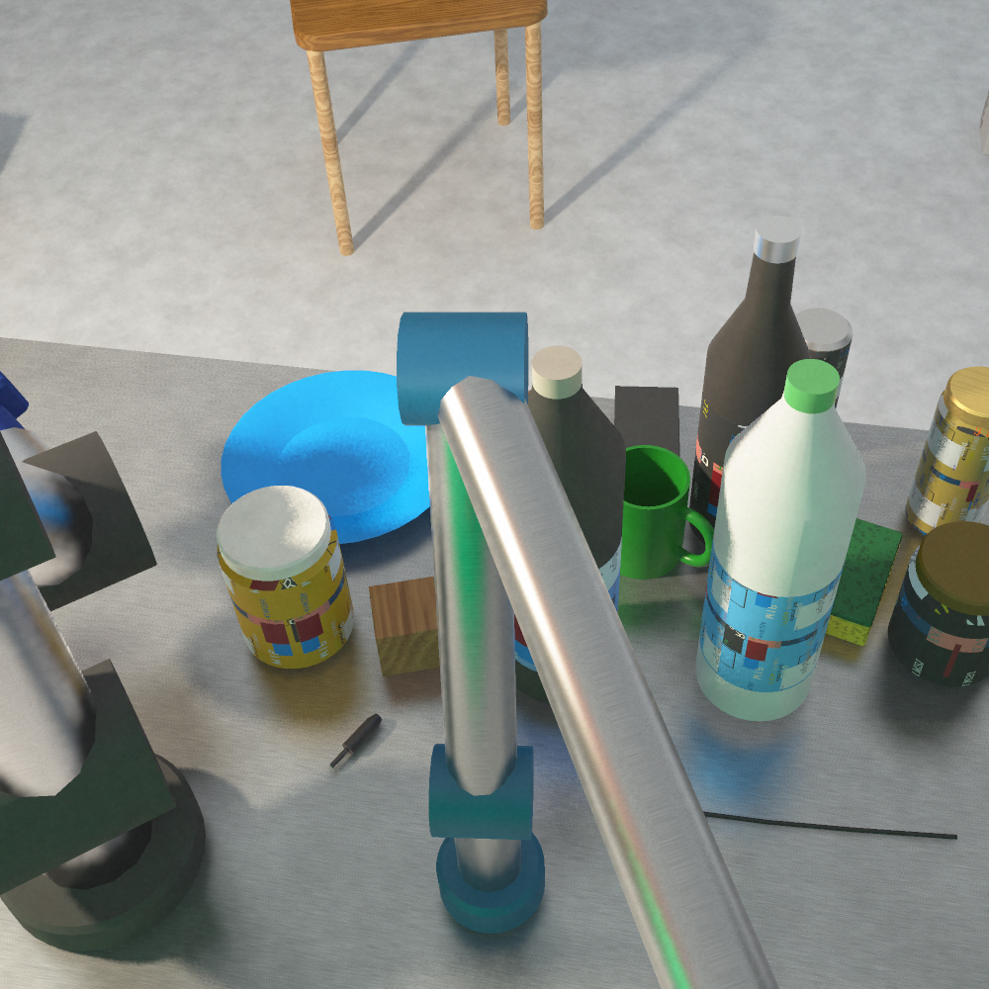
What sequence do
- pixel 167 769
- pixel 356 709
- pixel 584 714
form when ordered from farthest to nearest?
pixel 356 709 → pixel 167 769 → pixel 584 714

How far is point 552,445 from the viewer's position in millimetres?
763

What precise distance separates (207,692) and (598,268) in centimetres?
159.4

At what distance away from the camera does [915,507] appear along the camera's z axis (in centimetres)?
103.1

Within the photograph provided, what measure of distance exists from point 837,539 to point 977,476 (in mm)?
248

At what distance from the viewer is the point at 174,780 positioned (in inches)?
34.75

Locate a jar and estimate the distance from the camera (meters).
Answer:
(285,576), 0.896 meters

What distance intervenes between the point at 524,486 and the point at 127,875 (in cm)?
46.1

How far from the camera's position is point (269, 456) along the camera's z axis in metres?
1.127

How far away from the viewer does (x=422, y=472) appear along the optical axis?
110.2 centimetres

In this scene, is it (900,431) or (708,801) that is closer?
(708,801)

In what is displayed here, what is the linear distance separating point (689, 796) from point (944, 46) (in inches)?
110.13

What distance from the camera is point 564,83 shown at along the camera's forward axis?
283.3 cm

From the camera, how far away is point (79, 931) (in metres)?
0.816

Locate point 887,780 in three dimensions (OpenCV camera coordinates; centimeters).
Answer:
(28.2, 20.5, 89.8)

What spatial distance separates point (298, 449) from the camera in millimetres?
1135

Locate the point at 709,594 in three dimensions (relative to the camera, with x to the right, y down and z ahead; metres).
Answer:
(0.151, 0.070, 0.878)

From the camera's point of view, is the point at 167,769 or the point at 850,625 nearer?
the point at 167,769

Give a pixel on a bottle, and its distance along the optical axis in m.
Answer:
(778, 549), 0.783 m
